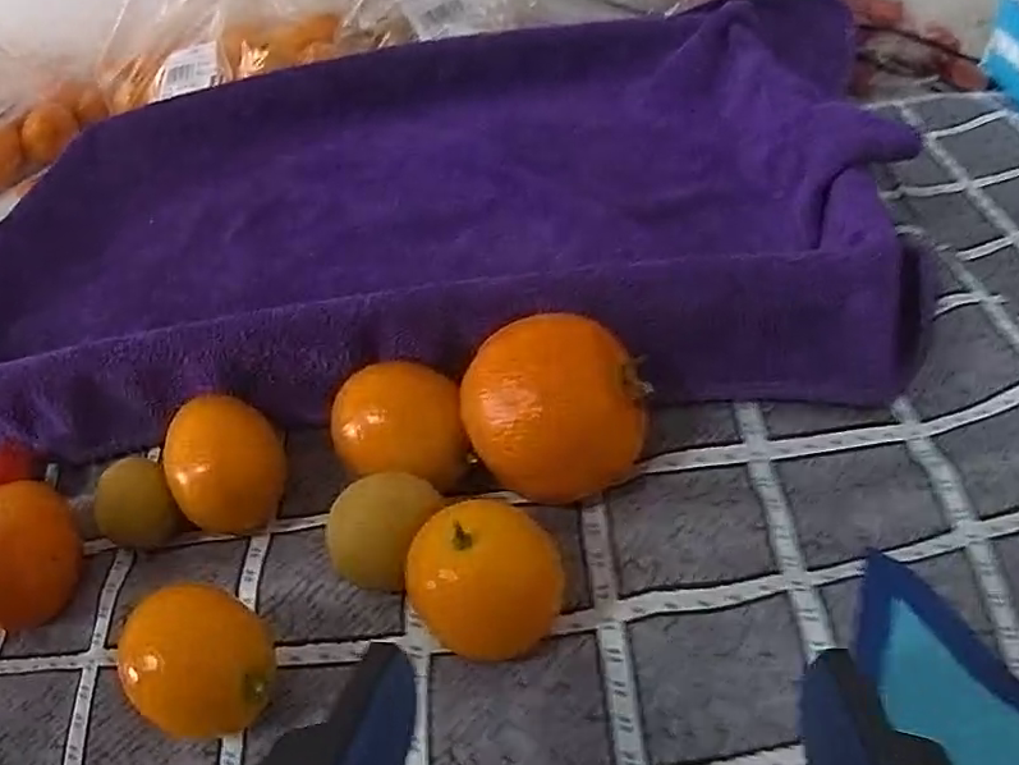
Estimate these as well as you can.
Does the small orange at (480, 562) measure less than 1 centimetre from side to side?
no

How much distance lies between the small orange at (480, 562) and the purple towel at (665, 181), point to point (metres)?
Around 0.182 metres.

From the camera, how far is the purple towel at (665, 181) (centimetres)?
Around 27.5 centimetres.

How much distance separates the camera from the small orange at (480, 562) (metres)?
The small orange at (480, 562) sits about 0.146 metres away.

